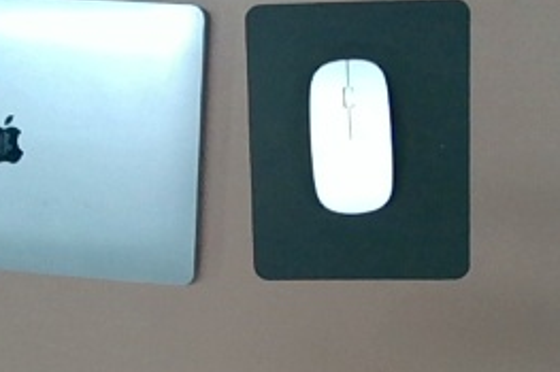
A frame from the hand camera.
1. From the camera's view, the space between the white mouse and the laptop lies on which side of the white mouse, left or right?
left
2. Consider two statements: the white mouse is to the right of the laptop, and the white mouse is to the left of the laptop. Which statement fails, the second claim or the first claim?
the second claim
3. Held up at the same distance, which would hide a larger area of the wall behind it, the white mouse or the laptop?
the laptop
4. Someone mistakenly called the smaller of these two the bigger one. Which did they call bigger, the white mouse or the laptop?
the white mouse
